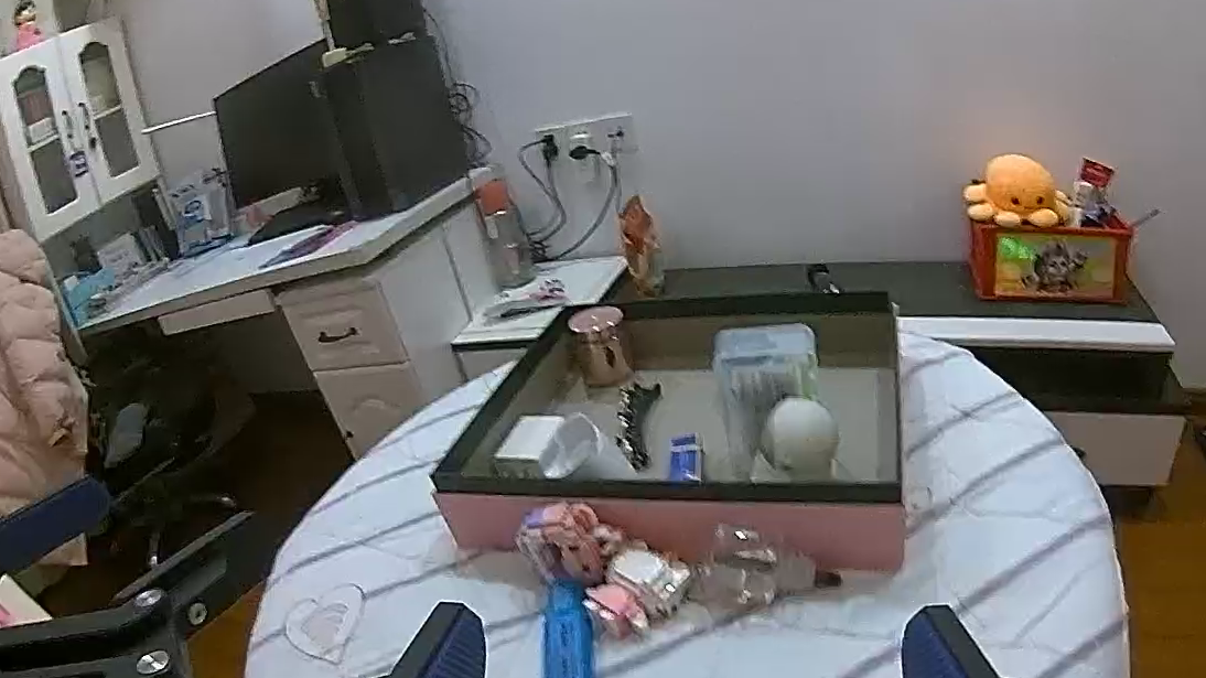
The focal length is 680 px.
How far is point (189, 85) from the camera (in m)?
1.554
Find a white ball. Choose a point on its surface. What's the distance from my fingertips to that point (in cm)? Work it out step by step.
Where the fingertips would meet: pixel (694, 628), depth ≈ 12.9 cm
White ball: pixel (803, 428), depth ≈ 35.9 cm
Forward = object depth - fingertip depth = 35.9 - 12.9 = 23.0 cm
Right of the fingertips ≈ 6.0 cm
Down from the fingertips ≈ -4.3 cm
Distance = √(forward² + right² + down²) = √(23.0² + 6.0² + (-4.3)²) = 24.2 cm
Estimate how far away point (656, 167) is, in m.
1.462
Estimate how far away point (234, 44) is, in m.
1.445
